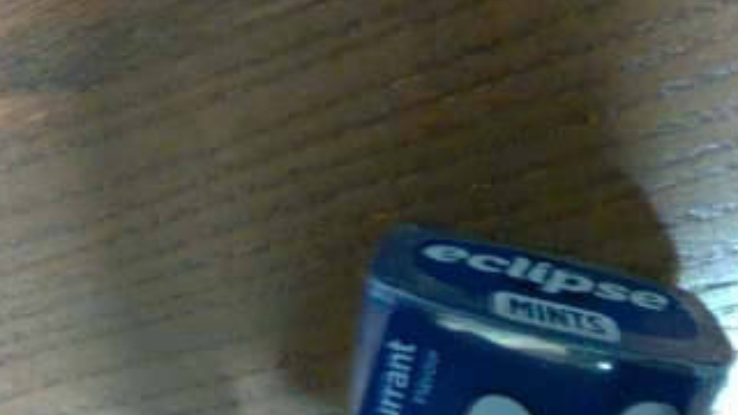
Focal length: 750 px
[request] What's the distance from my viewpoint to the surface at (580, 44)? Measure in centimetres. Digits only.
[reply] 8.6
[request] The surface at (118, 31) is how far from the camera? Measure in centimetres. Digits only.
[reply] 9.4
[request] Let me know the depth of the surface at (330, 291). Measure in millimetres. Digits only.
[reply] 98
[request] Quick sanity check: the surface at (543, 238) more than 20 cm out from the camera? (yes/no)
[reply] No.
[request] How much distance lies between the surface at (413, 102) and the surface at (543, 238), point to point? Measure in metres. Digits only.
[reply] 0.023
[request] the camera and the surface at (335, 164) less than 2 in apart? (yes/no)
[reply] No.
